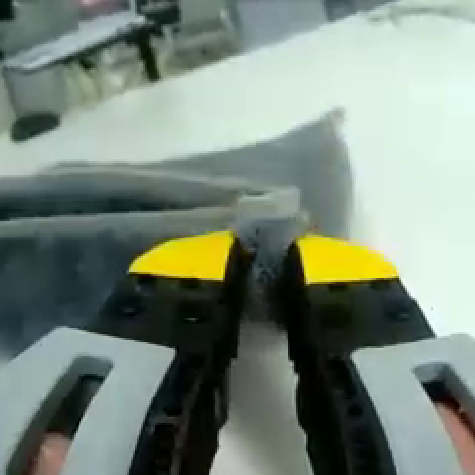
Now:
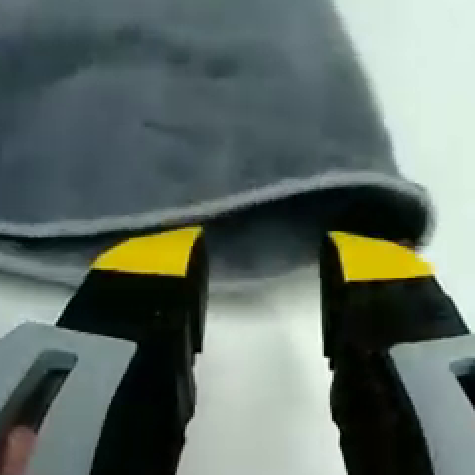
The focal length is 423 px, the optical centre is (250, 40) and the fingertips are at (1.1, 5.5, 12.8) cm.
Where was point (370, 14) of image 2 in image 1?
[394, 163]
